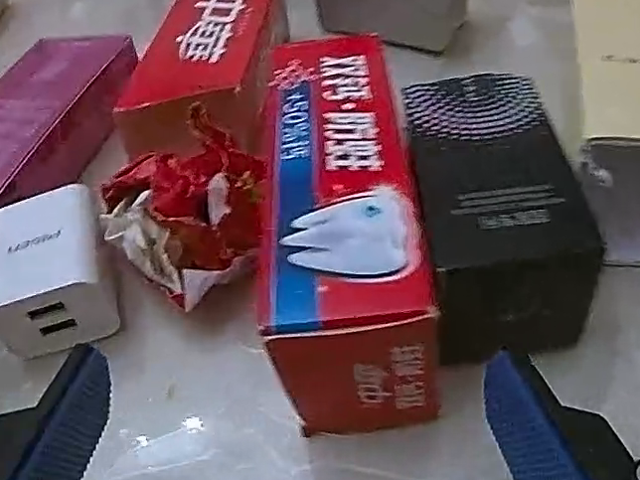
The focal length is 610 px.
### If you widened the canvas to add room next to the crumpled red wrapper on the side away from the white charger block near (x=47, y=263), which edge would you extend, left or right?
Right.

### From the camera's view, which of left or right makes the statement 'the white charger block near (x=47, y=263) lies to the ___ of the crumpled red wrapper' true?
Left.

